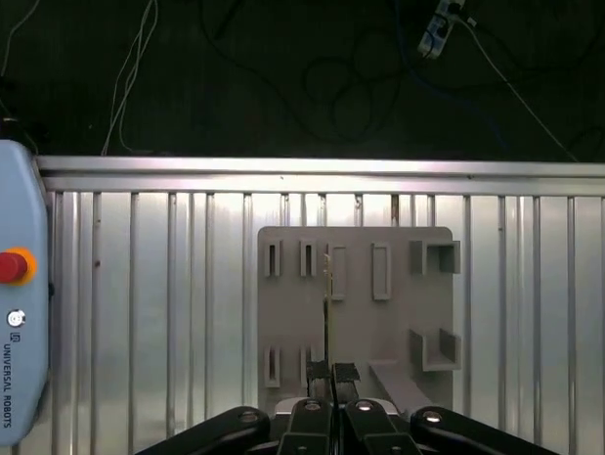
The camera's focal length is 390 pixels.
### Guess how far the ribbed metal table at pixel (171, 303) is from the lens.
~40.9 cm

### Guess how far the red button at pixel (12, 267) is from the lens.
~35.3 cm

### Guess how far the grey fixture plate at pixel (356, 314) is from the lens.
~40.7 cm

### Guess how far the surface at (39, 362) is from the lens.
~37.0 cm

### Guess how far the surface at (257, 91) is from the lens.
~125.1 cm

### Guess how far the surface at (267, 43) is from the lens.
~125.8 cm

